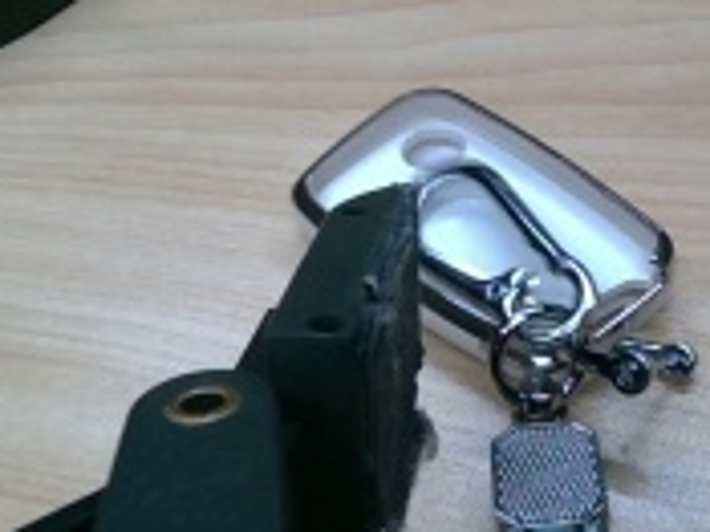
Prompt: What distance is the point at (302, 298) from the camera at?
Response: 8.2 cm

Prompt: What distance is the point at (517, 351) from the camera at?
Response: 13.7 cm

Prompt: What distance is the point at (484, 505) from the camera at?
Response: 13.6 cm

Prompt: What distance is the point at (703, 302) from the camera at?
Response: 15.0 cm

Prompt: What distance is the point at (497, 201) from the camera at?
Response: 15.5 cm

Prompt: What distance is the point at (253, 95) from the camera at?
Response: 21.2 cm

